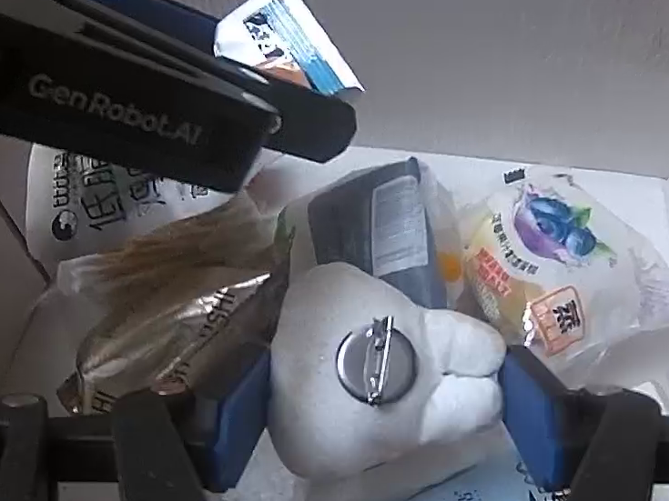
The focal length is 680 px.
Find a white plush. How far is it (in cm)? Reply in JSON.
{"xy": [377, 382], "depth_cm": 13.1}
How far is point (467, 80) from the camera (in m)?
0.287
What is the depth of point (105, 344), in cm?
20.2
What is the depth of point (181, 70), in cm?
12.0
